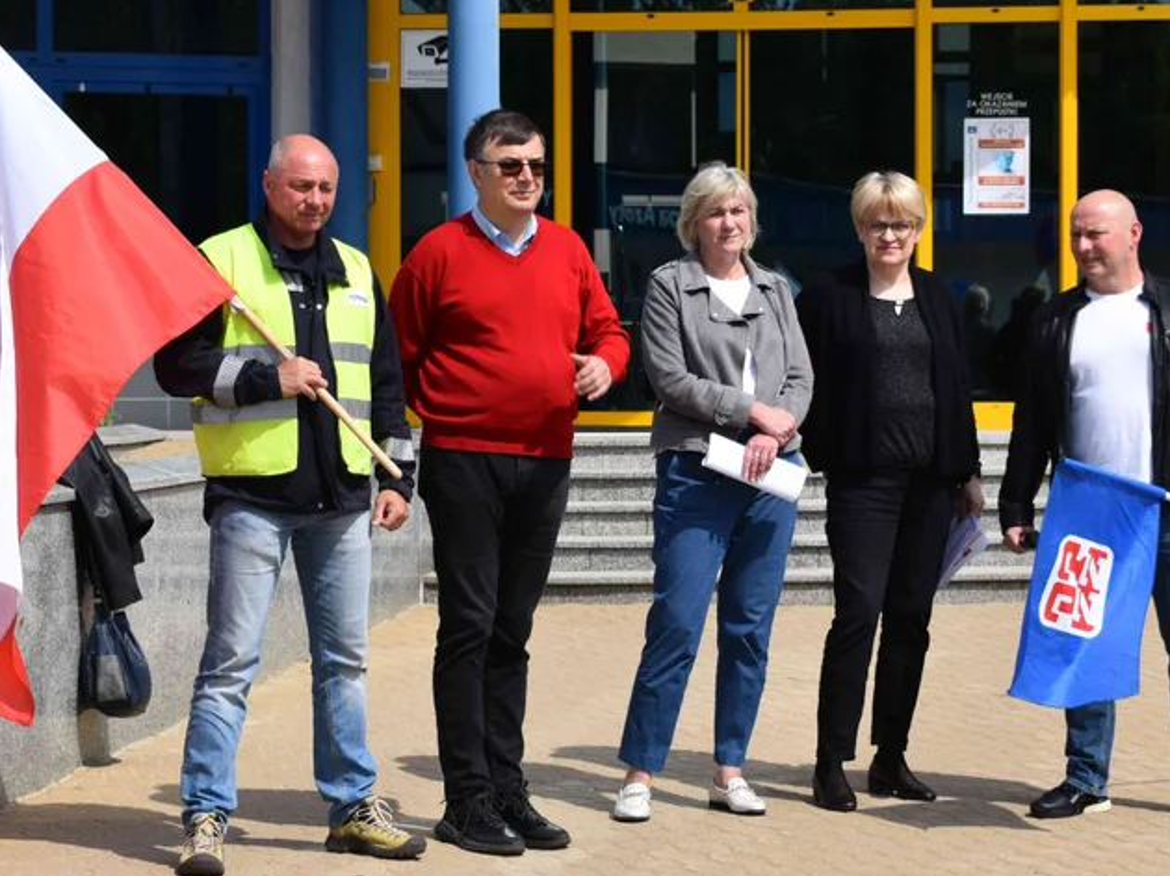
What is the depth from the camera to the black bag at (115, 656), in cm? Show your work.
Edges: (115, 611), (115, 718)
Physical size parallel to the image plane ~ 32.9 cm
Size in the image = 718 - 611 = 107 px
Focal length ~ 2470 px
Depth = focal length * physical size / size in the image = 2470 * 32.9 / 107 = 759.5 cm
